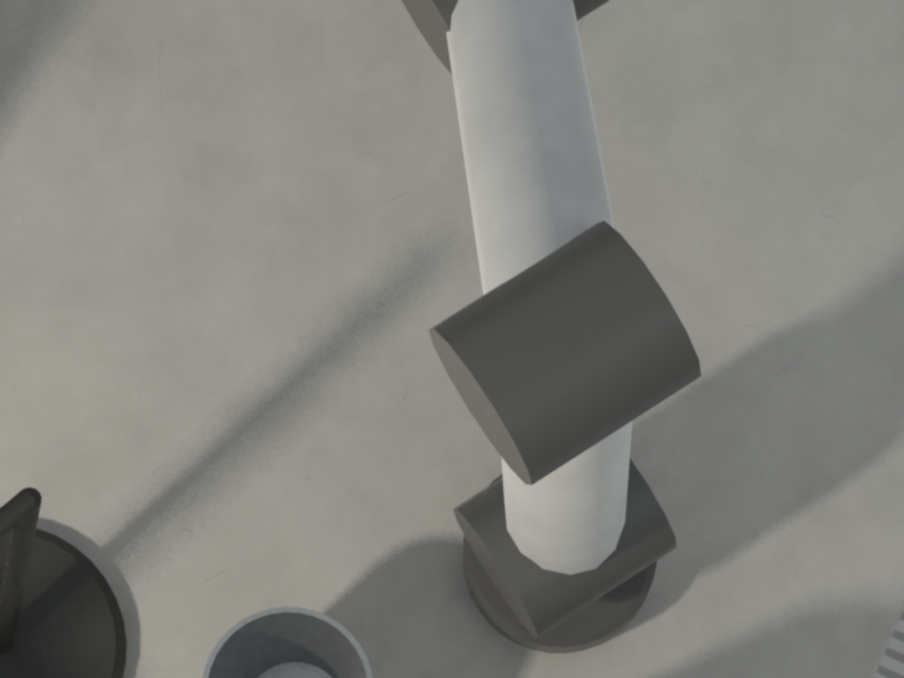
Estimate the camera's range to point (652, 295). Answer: 1.53 meters
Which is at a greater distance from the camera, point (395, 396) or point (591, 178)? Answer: Point (395, 396)
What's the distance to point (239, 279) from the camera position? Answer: 2.04 meters
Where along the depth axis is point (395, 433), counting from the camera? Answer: 2.02 meters
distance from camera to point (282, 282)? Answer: 2.04 meters
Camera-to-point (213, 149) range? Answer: 2.05 meters
